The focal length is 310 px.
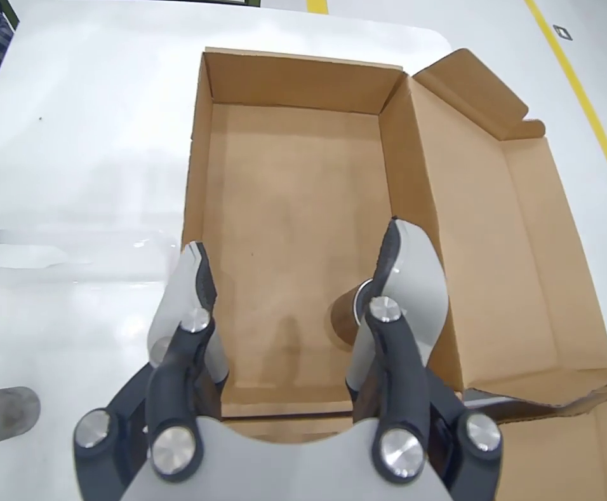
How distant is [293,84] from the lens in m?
0.331

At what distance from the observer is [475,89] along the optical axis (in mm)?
340

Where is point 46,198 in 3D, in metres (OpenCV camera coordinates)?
(-0.257, -0.051, 0.292)

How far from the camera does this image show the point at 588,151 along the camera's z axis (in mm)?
1363

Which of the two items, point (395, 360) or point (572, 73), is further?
point (572, 73)

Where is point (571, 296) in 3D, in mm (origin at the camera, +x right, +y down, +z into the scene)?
(327, 57, 354)

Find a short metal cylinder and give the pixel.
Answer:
[345, 319]

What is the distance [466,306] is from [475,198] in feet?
0.432

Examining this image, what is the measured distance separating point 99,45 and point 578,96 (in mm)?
2159

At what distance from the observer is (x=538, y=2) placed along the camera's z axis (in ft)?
5.826

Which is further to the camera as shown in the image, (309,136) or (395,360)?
(309,136)

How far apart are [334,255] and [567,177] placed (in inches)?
59.89

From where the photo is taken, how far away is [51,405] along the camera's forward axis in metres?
0.241

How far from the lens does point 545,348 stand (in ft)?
1.068

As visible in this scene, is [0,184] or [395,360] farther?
[0,184]

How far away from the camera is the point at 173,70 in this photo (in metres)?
0.359

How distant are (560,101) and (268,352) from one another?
198.1cm

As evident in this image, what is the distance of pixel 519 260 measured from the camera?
0.343m
